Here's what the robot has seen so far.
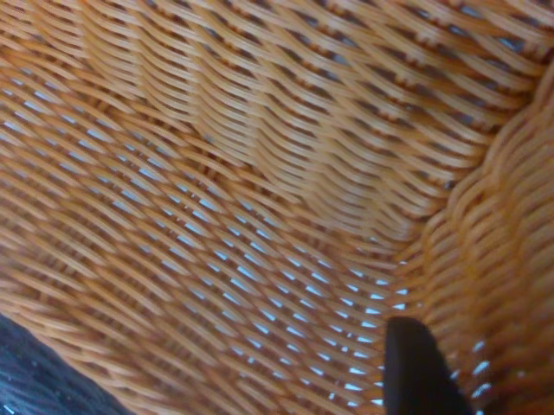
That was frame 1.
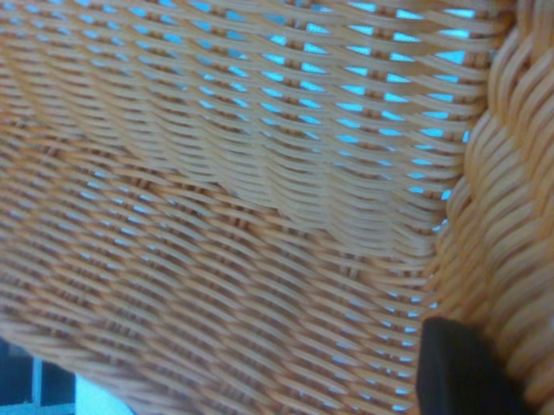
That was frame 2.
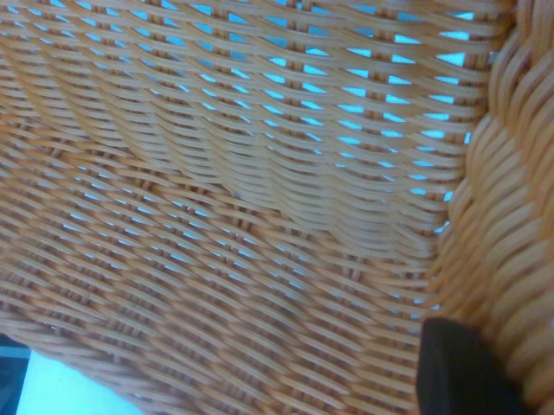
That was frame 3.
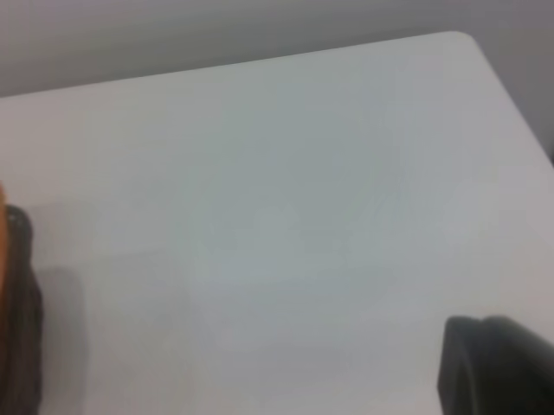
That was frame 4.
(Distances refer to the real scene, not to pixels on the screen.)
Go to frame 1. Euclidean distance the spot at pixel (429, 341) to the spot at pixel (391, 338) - 1.4 centimetres
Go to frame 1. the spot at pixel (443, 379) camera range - 9.4 centimetres
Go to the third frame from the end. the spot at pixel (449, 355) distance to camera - 10.2 centimetres
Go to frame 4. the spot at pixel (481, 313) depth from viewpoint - 38.0 centimetres
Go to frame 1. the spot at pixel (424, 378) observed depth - 9.4 centimetres
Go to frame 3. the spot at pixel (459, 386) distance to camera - 9.2 centimetres
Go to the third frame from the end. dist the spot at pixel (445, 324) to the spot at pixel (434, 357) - 0.7 centimetres
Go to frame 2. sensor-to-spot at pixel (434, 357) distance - 11.2 centimetres
